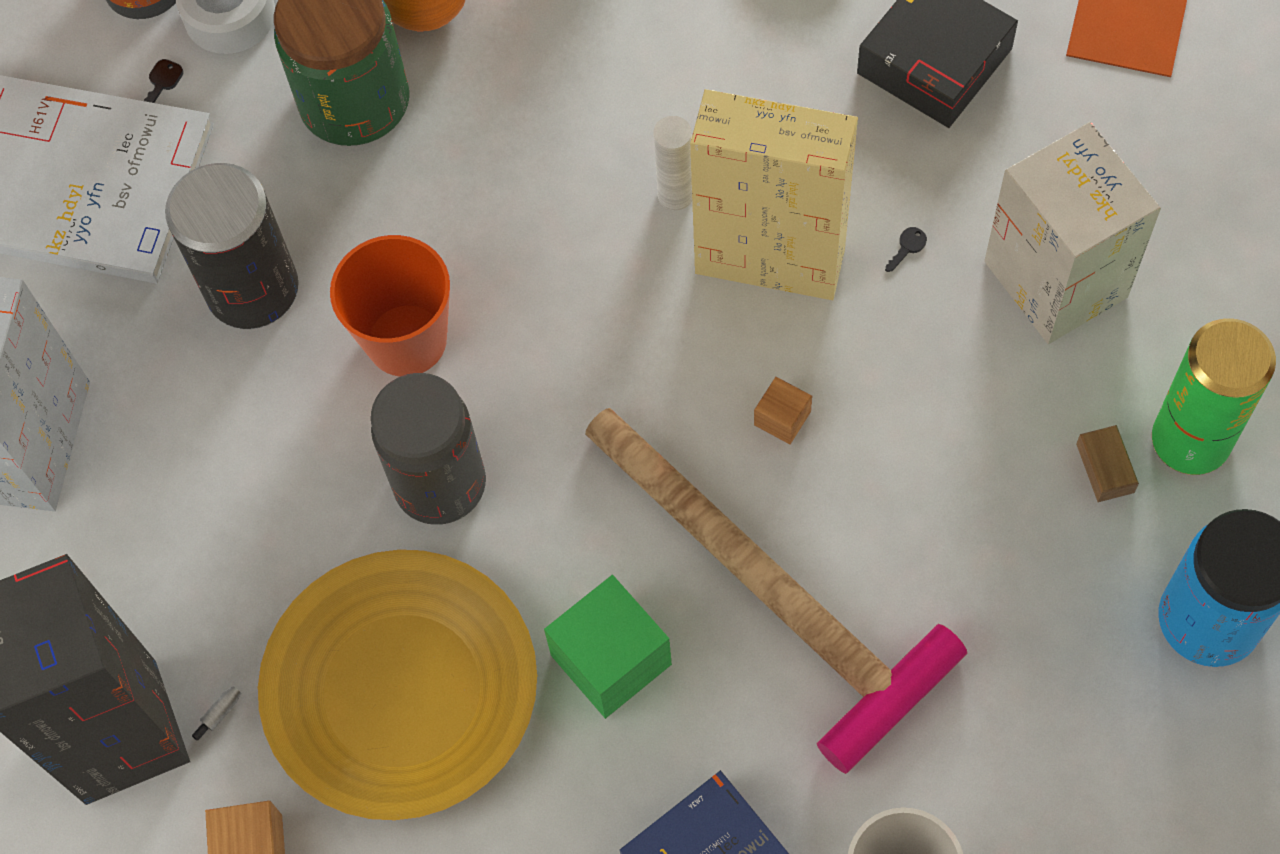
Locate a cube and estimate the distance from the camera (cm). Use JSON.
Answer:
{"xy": [608, 646], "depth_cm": 133.4}

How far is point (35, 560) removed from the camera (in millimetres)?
1432

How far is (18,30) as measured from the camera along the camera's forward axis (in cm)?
160.1

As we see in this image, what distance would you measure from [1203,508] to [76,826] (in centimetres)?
75.5

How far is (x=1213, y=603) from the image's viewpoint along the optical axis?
1.281 m

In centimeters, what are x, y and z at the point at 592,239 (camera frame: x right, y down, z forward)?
(-3.3, -13.2, 151.2)

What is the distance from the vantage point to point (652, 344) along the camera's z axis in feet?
4.846

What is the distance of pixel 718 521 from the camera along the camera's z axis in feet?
4.582

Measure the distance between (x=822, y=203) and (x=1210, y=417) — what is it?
0.906 feet

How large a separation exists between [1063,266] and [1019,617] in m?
0.227

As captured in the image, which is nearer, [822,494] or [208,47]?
[822,494]

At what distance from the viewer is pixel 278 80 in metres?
1.575

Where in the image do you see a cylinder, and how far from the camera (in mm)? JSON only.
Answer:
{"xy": [673, 162], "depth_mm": 1457}

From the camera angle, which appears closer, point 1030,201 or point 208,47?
point 1030,201

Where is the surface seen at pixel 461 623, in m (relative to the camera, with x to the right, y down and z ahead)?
(-0.116, 0.127, 1.395)

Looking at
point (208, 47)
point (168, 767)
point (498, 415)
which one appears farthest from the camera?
point (208, 47)

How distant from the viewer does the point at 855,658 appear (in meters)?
1.356

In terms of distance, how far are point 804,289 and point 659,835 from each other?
395mm

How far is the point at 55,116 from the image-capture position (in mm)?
1553
